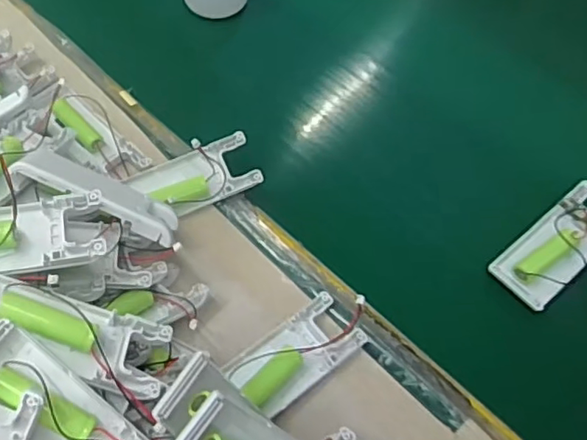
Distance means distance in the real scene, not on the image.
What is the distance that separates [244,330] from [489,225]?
55.6 cm

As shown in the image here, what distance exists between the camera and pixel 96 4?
1.08 metres

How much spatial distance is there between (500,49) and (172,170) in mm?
485

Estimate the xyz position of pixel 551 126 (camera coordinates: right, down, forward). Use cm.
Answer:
(27.3, -10.4, 71.2)

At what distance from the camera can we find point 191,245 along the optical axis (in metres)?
0.39

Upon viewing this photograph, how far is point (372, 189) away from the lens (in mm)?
1050

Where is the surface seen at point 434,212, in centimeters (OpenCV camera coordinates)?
(20.0, -1.2, 94.4)

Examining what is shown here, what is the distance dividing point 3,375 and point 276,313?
0.18 metres

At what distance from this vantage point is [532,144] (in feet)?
2.44

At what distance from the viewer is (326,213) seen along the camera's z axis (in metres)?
1.12

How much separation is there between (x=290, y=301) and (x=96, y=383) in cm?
14.7

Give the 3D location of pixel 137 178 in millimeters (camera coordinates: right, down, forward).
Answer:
(-111, -29, 395)

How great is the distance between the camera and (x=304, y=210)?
1.17m

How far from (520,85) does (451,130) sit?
136 millimetres

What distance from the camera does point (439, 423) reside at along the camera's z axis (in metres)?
0.36

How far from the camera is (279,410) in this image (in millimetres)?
341

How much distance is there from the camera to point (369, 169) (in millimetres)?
1040
